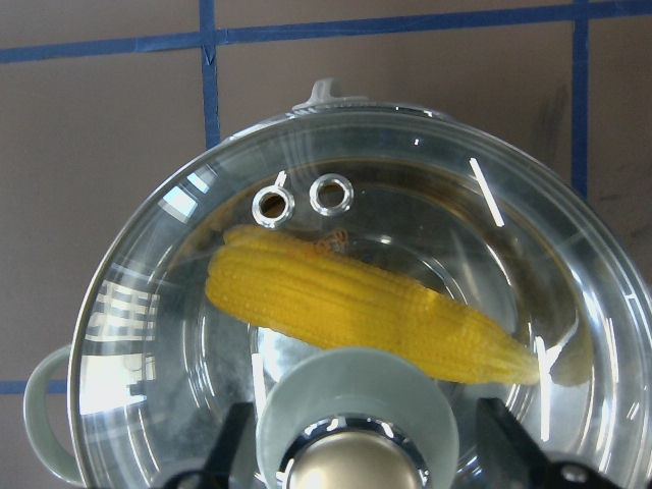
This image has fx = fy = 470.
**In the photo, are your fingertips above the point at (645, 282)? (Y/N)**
N.

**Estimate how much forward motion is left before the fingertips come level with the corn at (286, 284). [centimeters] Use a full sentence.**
Along where the gripper points, the separation between its tips and the corn at (286, 284) is 7.3 cm.

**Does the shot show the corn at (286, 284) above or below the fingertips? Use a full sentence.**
The corn at (286, 284) appears above the fingertips in the shot.

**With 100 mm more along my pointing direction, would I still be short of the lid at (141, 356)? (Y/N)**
N

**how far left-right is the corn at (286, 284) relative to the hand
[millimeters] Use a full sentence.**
The lateral shift required before the jaws line up with the corn at (286, 284) is 33 mm to the left.

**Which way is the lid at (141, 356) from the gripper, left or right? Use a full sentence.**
In this image, the lid at (141, 356) sits on the gripper's left.

